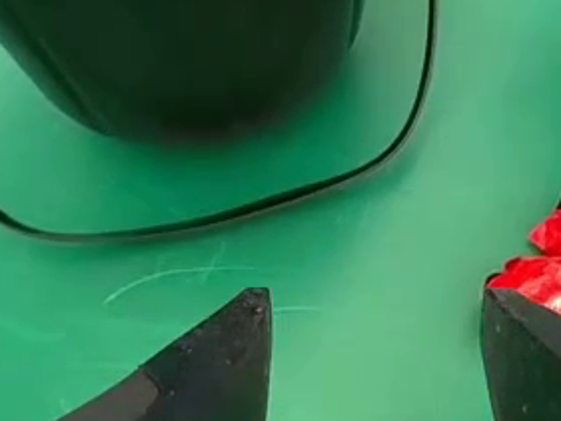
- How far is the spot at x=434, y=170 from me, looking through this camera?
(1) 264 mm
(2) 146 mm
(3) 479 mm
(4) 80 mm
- 1
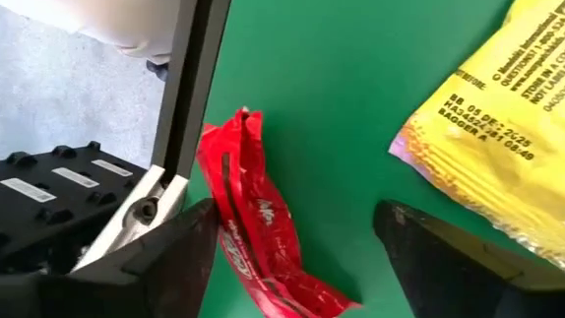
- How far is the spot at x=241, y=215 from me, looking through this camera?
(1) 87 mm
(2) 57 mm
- 1
